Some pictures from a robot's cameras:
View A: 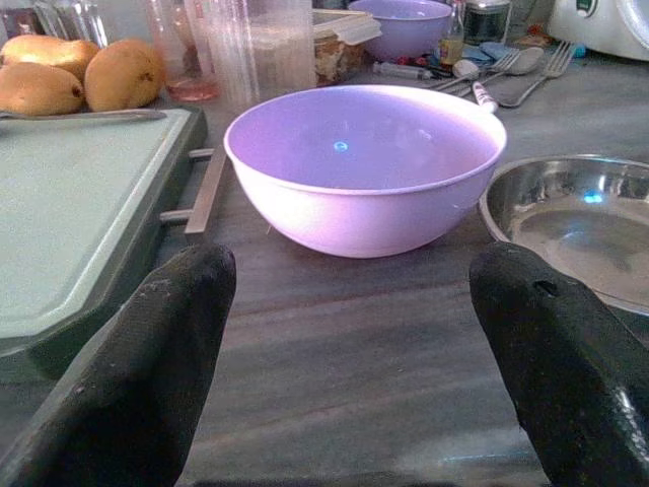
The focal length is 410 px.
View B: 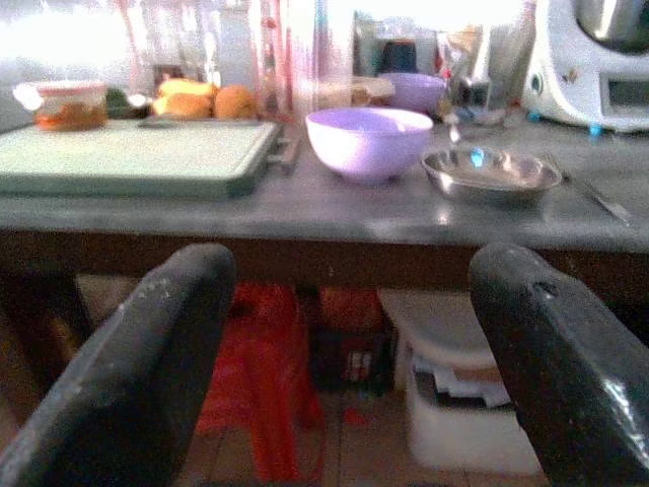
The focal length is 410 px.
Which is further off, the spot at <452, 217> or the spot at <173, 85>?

The spot at <173, 85>

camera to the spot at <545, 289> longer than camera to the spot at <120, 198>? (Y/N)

N

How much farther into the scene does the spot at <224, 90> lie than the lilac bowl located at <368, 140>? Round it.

~31 centimeters

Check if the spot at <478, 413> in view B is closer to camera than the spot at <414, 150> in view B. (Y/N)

N

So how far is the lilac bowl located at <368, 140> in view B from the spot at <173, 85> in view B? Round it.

~48 centimeters

